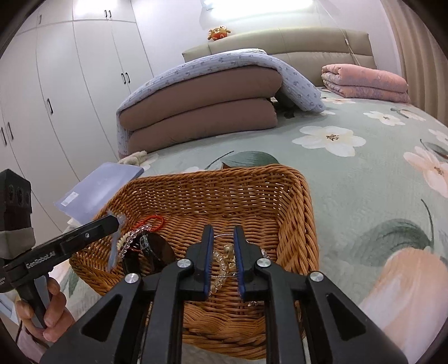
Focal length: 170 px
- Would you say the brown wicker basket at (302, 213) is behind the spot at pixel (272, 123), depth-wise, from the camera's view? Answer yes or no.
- No
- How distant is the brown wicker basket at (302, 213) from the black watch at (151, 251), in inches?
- ~6 in
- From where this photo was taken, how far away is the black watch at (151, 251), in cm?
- ~15 cm
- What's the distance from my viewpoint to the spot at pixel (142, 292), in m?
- ~0.06 m
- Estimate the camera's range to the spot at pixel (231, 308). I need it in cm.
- ~13 cm
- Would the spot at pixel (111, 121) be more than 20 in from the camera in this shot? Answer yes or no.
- Yes
